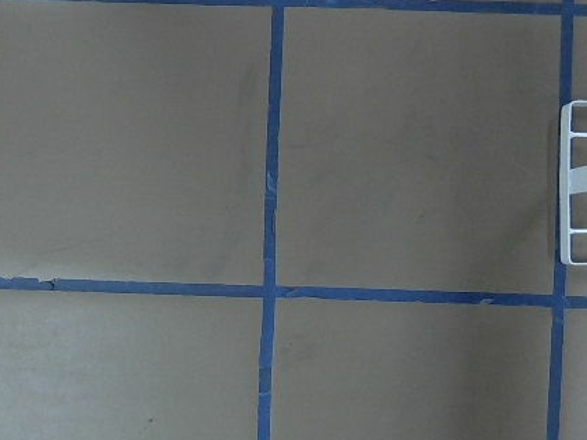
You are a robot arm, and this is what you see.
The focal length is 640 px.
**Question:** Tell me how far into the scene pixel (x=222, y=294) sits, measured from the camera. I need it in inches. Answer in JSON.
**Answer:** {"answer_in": 20.7}

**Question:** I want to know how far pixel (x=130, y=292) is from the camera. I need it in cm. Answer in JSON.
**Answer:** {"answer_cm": 52.1}

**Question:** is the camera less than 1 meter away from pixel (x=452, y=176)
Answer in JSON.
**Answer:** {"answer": true}

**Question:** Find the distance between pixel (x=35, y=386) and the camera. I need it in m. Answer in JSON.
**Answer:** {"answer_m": 0.512}

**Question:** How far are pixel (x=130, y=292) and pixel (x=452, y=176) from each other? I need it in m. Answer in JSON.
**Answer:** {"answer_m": 0.280}

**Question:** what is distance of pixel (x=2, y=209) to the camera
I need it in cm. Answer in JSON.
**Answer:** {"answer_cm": 51.8}

